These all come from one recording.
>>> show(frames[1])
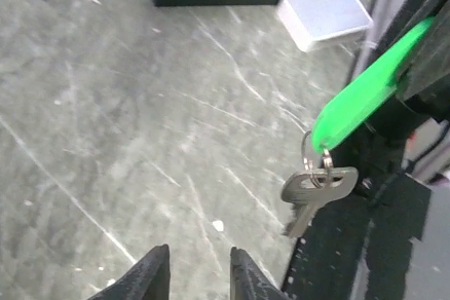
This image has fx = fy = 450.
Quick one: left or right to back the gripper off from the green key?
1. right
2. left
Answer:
2. left
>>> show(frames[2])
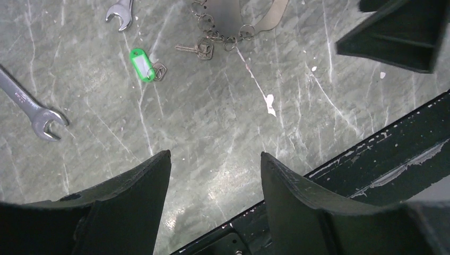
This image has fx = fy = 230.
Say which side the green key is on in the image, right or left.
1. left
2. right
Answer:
1. left
